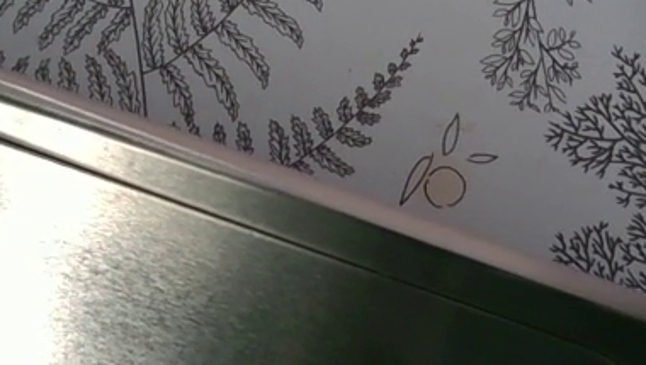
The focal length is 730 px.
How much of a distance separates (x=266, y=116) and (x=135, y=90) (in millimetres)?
24

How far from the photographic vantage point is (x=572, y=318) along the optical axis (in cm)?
11.5

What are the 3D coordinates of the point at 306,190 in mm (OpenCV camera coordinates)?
(-2, 1, 117)

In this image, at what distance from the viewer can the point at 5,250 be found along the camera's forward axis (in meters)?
0.12

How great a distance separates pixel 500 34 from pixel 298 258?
56 millimetres

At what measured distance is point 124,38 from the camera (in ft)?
0.44

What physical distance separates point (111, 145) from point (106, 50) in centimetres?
2.2

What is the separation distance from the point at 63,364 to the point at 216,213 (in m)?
0.03

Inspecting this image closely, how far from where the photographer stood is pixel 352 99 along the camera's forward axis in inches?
5.15

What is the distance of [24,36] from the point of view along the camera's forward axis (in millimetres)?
134

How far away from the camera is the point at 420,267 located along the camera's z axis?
0.387 feet

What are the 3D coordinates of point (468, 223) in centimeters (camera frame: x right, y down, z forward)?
(2.5, 0.7, 12.5)

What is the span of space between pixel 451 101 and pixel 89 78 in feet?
0.21

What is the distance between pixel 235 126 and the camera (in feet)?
0.42

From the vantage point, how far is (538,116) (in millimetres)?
130

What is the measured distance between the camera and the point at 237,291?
0.12 m

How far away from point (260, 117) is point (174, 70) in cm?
1.8

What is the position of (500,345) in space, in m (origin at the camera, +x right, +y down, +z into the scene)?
(0.029, 0.027, 0.118)
